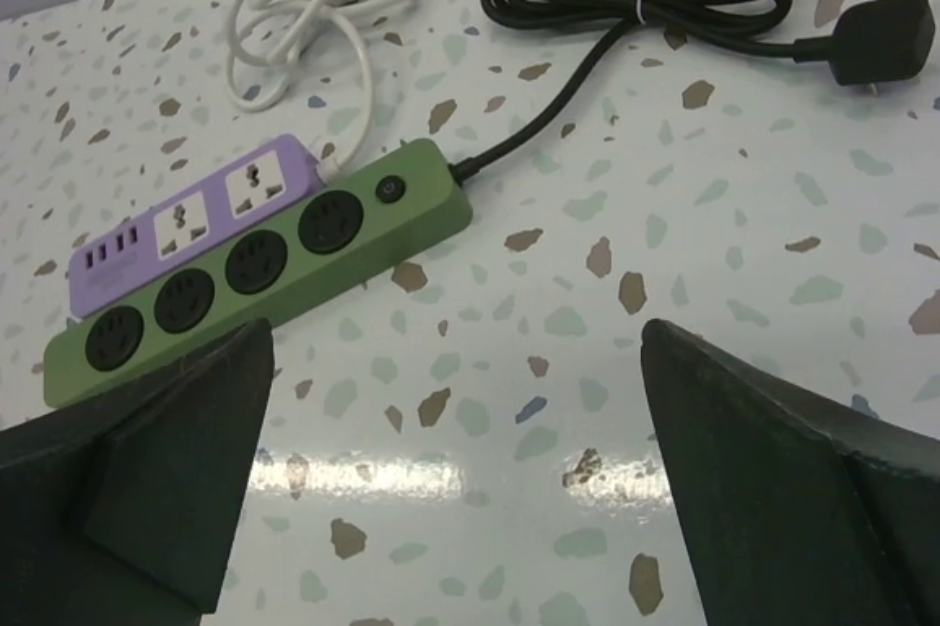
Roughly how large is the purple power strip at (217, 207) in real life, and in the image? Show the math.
Physical size ≈ 16.2 cm
Opposite edges: (69, 288), (311, 156)
Apparent size = √((311 - 69)² + (288 - 156)²) = 276 px
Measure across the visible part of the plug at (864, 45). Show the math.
Physical size ≈ 3.5 cm
Opposite edges: (858, 6), (871, 83)
Apparent size = √((871 - 858)² + (83 - 6)²) = 78 px
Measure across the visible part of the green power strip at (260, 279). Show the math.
Physical size ≈ 24.6 cm
Opposite edges: (45, 396), (451, 177)
Apparent size = √((451 - 45)² + (396 - 177)²) = 461 px
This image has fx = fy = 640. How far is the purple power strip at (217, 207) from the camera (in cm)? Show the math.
Depth = focal length · physical size / apparent size = 640 · 16.2 / 276 = 37.6 cm
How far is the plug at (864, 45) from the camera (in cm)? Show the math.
Depth = focal length · physical size / apparent size = 640 · 3.5 / 78 = 28.7 cm
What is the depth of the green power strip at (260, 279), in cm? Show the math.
Depth = focal length · physical size / apparent size = 640 · 24.6 / 461 = 34.2 cm
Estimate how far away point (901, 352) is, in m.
0.25
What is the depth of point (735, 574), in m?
0.10
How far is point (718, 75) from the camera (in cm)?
32.6
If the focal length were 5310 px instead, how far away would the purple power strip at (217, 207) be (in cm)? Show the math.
Depth = focal length · physical size / apparent size = 5310 · 16.2 / 276 = 311.7 cm
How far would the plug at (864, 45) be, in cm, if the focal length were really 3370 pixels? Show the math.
Depth = focal length · physical size / apparent size = 3370 · 3.5 / 78 = 151.2 cm
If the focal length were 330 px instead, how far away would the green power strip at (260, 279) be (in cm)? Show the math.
Depth = focal length · physical size / apparent size = 330 · 24.6 / 461 = 17.6 cm
